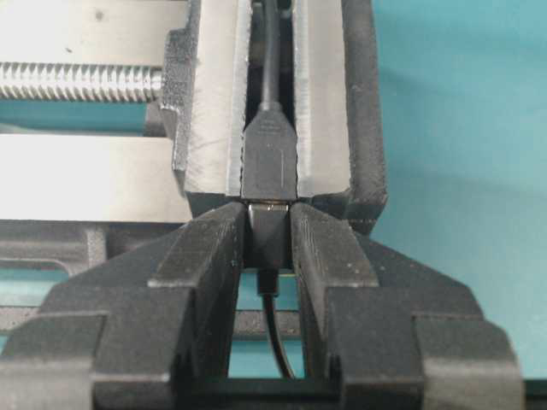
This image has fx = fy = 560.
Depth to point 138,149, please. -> About 0.189m.
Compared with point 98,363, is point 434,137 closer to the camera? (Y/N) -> N
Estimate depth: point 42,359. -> 0.068m.
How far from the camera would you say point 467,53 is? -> Somewhere near 0.255m.
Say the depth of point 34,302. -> Estimated at 0.195m.
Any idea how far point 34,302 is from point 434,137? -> 0.169m
